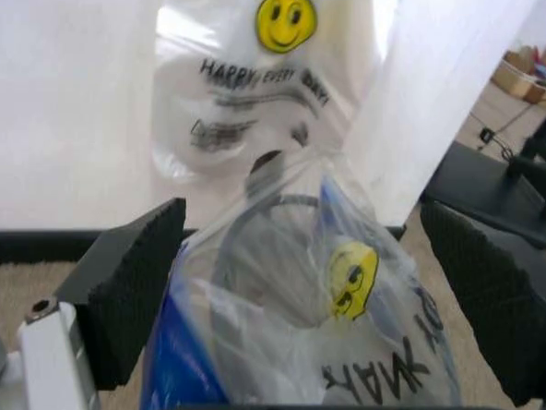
[INFO] the point at column 62, row 42 or the point at column 169, row 190 farther away: the point at column 169, row 190
[INFO] how much farther the point at column 468, row 371 is than the point at column 139, row 112: 0.238 metres
[INFO] more distant of the point at column 143, row 4 / the point at column 417, row 125: the point at column 417, row 125
[INFO] distance between the point at column 417, row 125 and the point at column 139, row 112: 0.524 metres
[INFO] range the point at column 331, row 79 to the point at column 468, row 371: 0.581 metres
[INFO] measured depth of the point at column 331, row 79: 0.411 metres
